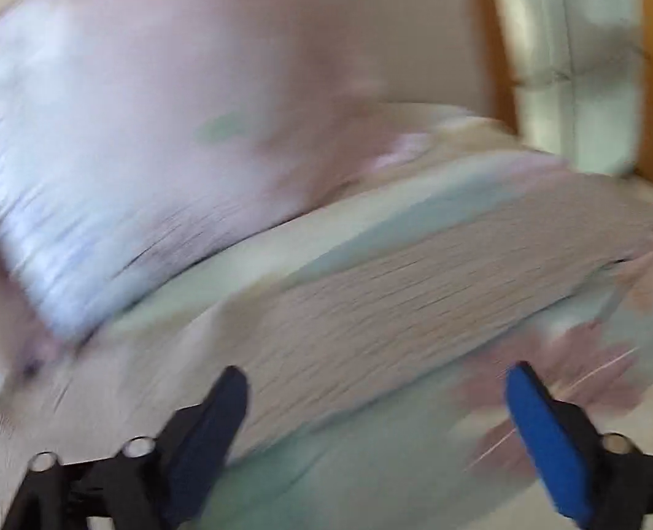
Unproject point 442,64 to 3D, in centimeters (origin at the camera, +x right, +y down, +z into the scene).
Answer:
(14.0, -26.0, 42.2)

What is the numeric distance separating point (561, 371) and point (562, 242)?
3.79 inches

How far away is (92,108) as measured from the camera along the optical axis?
249mm

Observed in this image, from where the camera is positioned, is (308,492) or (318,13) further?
(318,13)

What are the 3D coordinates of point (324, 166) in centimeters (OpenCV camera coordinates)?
(-0.3, -8.9, 33.5)

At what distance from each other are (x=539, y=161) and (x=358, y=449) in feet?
0.91

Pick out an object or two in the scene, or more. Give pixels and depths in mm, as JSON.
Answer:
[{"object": "pillow", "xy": [133, 127], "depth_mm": 265}]

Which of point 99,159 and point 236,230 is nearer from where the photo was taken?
point 99,159

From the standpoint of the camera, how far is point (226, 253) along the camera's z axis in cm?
34.7

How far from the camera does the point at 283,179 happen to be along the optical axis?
32.3cm

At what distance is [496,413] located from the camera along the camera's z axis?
0.550 feet

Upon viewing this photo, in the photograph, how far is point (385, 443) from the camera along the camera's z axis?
180 mm

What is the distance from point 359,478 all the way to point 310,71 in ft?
0.98

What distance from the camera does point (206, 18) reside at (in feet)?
0.78

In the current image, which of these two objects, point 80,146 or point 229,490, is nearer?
point 229,490

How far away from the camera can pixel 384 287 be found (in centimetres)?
25.5

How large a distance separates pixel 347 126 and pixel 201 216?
155 millimetres

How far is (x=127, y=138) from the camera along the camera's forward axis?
0.27 metres
